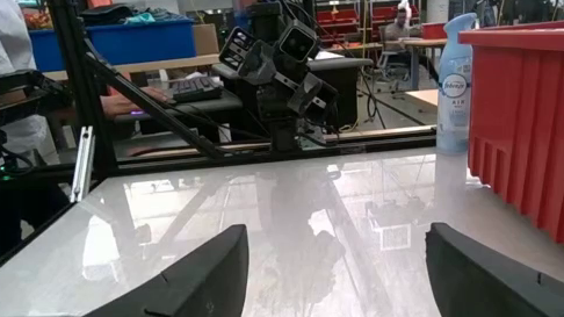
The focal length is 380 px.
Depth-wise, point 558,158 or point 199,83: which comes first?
point 558,158
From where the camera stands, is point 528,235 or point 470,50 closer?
point 528,235
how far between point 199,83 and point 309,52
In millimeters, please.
825
